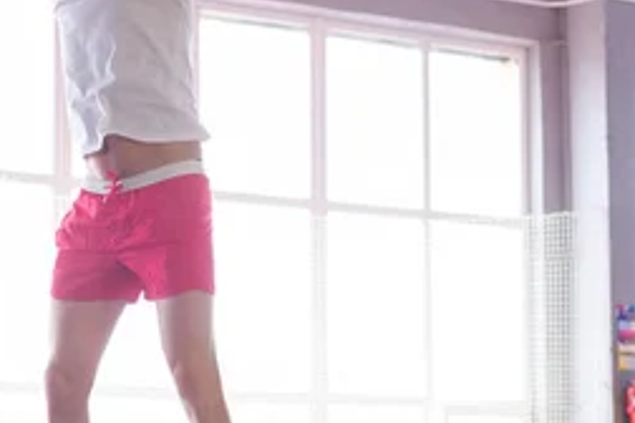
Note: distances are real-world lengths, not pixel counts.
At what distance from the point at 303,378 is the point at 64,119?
2.27 m

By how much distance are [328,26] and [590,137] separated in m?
1.96

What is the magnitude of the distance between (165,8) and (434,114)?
8.97 meters

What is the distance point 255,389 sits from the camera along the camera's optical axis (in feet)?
35.7

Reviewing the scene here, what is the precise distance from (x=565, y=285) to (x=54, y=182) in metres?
3.77

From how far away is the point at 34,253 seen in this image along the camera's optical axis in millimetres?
10118

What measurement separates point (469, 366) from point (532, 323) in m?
0.51

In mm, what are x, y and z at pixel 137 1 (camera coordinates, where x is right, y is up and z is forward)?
(-318, 372, 3132)

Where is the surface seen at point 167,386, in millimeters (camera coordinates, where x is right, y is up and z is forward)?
(-892, -1045, 10548)

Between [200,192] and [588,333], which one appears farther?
[588,333]

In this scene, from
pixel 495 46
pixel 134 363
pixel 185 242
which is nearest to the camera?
pixel 185 242

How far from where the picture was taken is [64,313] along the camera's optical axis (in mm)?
3216

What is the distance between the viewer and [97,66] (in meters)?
3.15

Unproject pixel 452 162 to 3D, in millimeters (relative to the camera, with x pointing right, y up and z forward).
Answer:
(906, 331, 12161)

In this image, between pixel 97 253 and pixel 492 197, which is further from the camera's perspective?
pixel 492 197

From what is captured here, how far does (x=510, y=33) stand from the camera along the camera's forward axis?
12.2m

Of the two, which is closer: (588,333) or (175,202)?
(175,202)

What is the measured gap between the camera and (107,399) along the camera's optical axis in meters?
10.3

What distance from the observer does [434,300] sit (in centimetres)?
1179

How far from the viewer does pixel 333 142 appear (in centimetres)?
1150

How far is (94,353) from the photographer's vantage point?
3.23m

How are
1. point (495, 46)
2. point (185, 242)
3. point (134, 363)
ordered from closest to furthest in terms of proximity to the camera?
point (185, 242) → point (134, 363) → point (495, 46)

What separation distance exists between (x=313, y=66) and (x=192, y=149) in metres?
8.29
